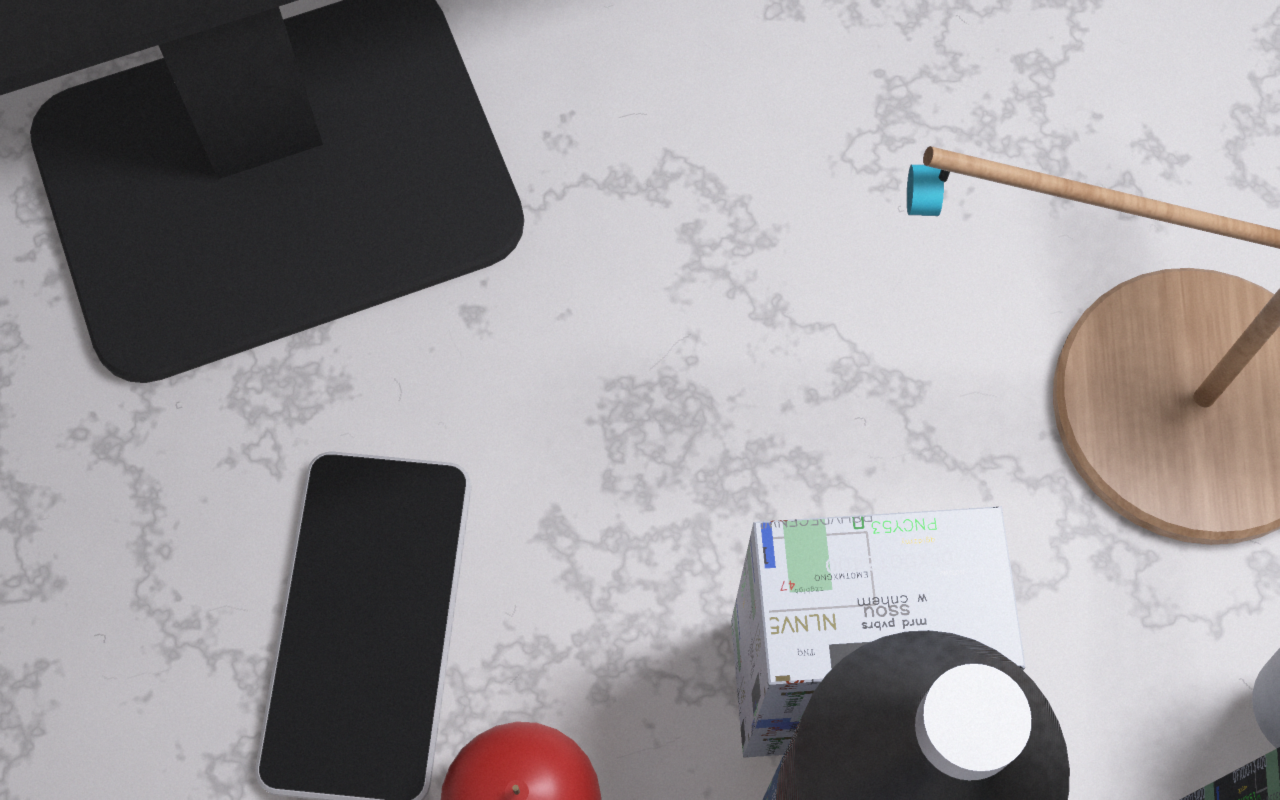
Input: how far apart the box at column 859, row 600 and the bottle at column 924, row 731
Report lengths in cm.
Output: The direct distance between the box at column 859, row 600 and the bottle at column 924, row 731 works out to 17.0cm.
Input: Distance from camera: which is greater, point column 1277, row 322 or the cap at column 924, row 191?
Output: Between point column 1277, row 322 and the cap at column 924, row 191, the one lying at greater depth is point column 1277, row 322.
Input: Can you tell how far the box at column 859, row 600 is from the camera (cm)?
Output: The camera is separated from the box at column 859, row 600 by 67.0cm.
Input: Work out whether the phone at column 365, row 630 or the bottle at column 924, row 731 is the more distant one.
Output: Of the phone at column 365, row 630 and the bottle at column 924, row 731, the camera is farther from the phone.
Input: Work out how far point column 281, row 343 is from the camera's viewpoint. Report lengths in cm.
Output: The depth at point column 281, row 343 is 87.5cm.
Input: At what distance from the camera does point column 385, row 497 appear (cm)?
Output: The z-distance from the camera to point column 385, row 497 is 83.8cm.
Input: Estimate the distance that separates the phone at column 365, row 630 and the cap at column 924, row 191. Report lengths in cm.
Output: The phone at column 365, row 630 and the cap at column 924, row 191 sit about 33.4cm from each other.
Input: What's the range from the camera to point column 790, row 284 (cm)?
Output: The estimated depth of point column 790, row 284 from the camera is 88.8cm.
